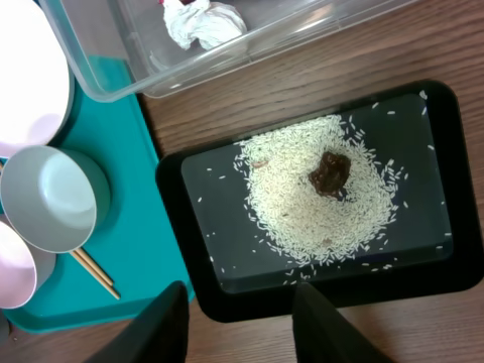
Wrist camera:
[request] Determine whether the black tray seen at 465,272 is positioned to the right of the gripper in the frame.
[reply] yes
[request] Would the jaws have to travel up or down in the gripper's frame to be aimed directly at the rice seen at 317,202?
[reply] down
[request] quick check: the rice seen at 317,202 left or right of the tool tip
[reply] right
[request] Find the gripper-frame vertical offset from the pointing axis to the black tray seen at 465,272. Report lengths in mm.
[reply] 127 mm down
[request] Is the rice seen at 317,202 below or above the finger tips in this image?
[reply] above
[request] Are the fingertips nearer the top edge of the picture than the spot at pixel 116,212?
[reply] no
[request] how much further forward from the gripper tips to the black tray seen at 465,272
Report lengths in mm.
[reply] 163 mm
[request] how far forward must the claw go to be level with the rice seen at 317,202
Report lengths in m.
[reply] 0.219 m
